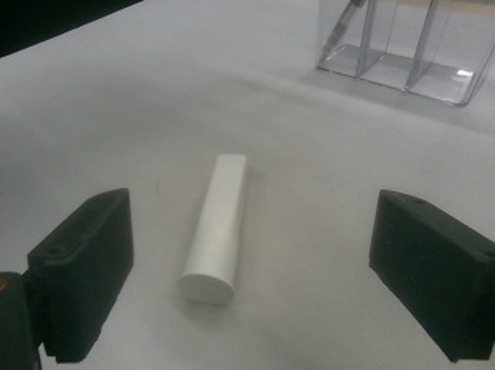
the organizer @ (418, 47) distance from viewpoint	0.252 metres
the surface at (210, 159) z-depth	0.236 metres
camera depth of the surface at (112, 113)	0.286 metres
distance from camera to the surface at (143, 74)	0.332 metres
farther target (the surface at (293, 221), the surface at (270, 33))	the surface at (270, 33)
